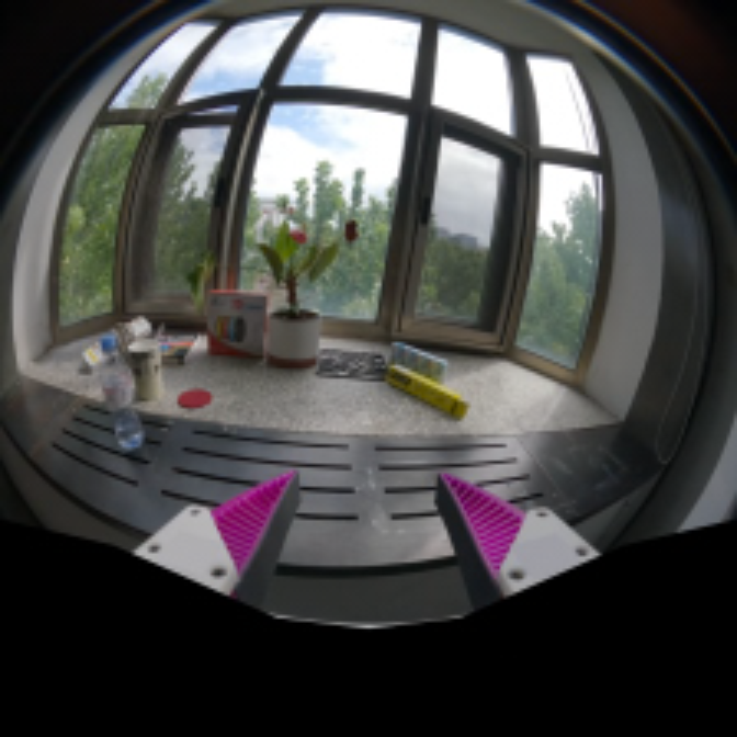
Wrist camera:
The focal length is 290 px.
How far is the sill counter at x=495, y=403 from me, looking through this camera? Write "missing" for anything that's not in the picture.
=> ~83.1 centimetres
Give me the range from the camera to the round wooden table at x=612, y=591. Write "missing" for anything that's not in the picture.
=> missing
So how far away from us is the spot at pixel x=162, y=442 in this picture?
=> ~43.7 centimetres
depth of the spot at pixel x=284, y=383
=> ~76.3 centimetres
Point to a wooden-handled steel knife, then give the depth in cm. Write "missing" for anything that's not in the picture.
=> missing
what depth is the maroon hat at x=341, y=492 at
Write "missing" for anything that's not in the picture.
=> missing
